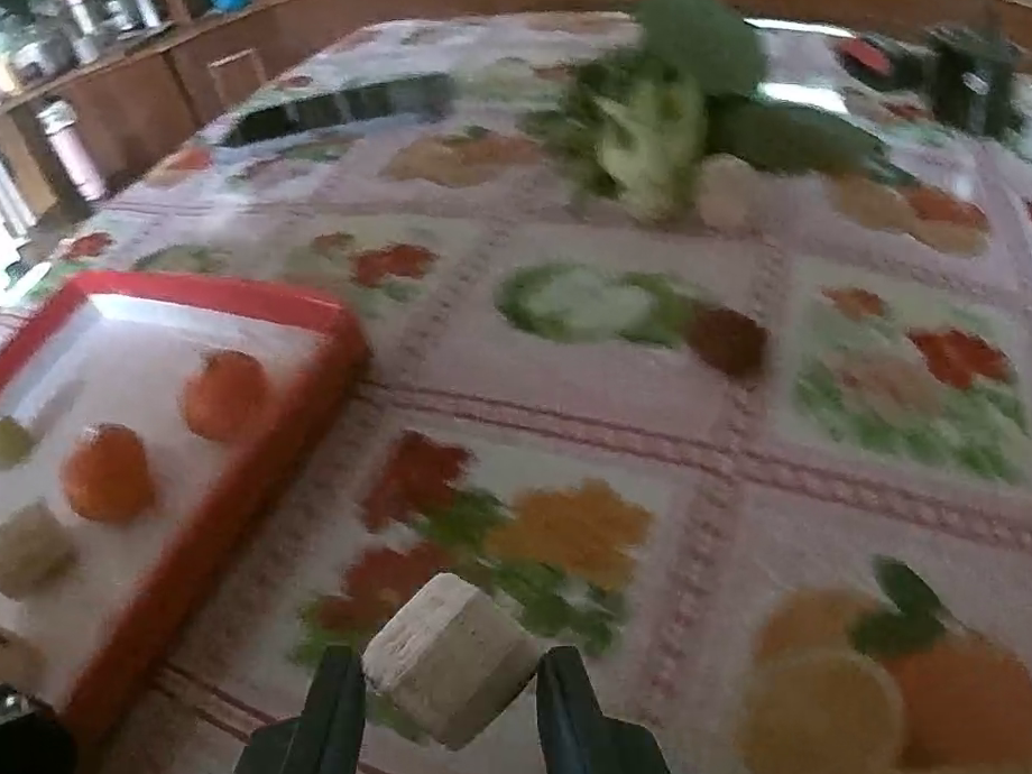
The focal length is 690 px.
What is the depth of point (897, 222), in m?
0.245
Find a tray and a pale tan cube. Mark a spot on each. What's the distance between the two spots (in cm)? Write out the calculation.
Tray: at (269, 460), depth: about 21.4 cm
Pale tan cube: at (451, 675), depth: about 10.8 cm
Difference across the image: about 6.8 cm
Depth difference = 21.4 - 10.8 = 10.6 cm
Distance = sqrt(difference across the image^2 + depth difference^2) = sqrt(6.8^2 + 10.6^2) = 12.6 cm
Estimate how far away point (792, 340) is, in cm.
21.6
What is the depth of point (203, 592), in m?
0.209
